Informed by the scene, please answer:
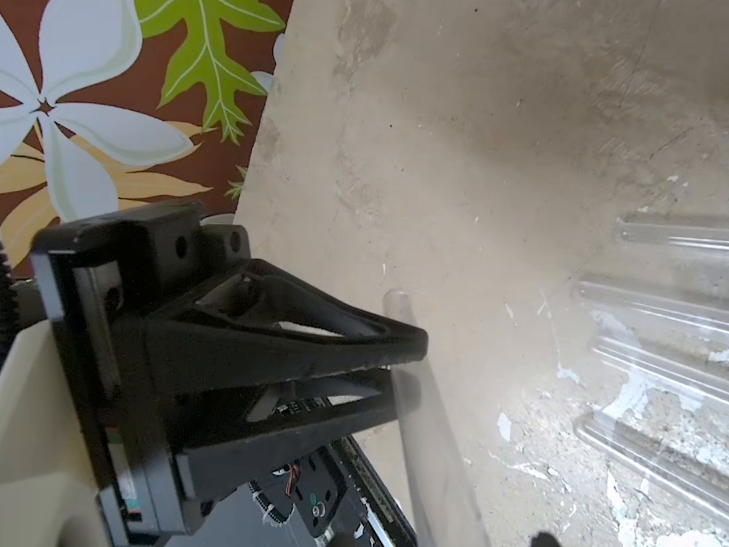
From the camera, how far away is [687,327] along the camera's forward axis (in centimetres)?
20.6

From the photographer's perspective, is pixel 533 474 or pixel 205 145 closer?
pixel 533 474

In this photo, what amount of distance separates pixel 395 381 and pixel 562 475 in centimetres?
17.3

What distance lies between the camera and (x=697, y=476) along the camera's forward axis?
19.8 cm

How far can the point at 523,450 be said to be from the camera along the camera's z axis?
27.7cm

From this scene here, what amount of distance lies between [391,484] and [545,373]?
0.178 m

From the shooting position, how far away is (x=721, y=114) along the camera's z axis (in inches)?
7.93

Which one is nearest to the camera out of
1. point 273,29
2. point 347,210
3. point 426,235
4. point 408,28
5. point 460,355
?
point 460,355

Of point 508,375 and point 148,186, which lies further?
point 148,186

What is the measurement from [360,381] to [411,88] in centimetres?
28.8

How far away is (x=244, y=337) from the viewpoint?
0.459 feet

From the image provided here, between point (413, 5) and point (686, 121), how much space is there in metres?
0.246

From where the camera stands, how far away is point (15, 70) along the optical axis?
0.506 meters

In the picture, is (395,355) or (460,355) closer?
(395,355)

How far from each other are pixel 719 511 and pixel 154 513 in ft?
0.809

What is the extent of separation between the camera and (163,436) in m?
0.143

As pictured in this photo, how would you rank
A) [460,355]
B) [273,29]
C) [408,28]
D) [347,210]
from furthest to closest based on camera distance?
[273,29] → [347,210] → [408,28] → [460,355]

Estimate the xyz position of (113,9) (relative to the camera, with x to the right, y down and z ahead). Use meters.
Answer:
(-0.244, -0.244, 0.517)

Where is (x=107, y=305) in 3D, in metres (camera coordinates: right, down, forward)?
(-0.072, 0.010, 0.144)

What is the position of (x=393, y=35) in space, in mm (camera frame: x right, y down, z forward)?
(29, -188, 399)

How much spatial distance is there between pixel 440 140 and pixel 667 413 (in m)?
0.237

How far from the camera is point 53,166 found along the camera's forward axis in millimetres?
561

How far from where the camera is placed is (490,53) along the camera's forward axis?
0.316 metres
